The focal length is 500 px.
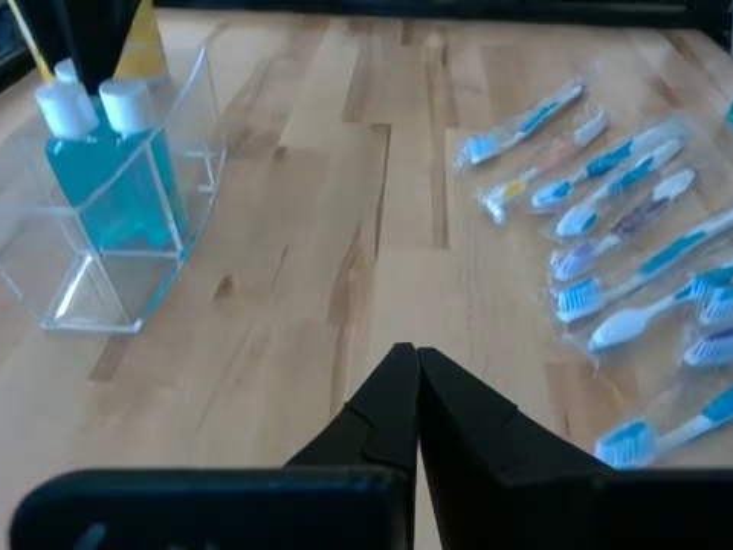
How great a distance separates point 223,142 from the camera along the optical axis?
39.5 cm

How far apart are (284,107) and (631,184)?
0.947 feet

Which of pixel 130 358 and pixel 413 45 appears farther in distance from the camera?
pixel 413 45

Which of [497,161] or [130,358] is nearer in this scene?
[130,358]

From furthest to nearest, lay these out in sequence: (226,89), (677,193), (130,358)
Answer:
(226,89) → (677,193) → (130,358)

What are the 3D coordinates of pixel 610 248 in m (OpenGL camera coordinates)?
(0.149, 0.016, -0.300)

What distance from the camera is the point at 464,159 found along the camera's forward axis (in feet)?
1.243

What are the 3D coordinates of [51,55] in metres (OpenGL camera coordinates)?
(-0.170, 0.118, -0.267)

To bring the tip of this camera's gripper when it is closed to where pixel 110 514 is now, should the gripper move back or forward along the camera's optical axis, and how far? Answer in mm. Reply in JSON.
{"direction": "back", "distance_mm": 74}

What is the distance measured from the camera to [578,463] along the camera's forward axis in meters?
0.059

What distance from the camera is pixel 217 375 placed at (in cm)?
23.7

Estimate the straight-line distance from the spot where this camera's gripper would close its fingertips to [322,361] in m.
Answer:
0.140

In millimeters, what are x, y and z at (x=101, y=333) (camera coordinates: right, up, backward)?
(-137, -30, -255)

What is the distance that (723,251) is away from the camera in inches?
11.74

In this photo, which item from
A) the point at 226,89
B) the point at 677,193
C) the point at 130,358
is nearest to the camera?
the point at 130,358

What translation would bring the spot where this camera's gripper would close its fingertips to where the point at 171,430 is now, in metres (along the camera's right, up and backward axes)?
(-0.097, -0.048, -0.107)

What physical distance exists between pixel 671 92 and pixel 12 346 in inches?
22.25

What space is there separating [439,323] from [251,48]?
425 mm

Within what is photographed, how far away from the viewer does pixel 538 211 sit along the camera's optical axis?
32.7 cm

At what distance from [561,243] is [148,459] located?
10.00 inches

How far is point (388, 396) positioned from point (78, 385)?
210 millimetres

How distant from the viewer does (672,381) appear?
234mm

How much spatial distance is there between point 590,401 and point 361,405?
18.9 centimetres

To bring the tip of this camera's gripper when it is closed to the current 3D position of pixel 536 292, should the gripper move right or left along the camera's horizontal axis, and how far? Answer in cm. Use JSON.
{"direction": "right", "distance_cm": 8.5}

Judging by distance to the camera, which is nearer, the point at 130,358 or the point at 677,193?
the point at 130,358

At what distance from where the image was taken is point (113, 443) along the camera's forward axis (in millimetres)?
212

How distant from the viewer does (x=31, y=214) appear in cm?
22.7
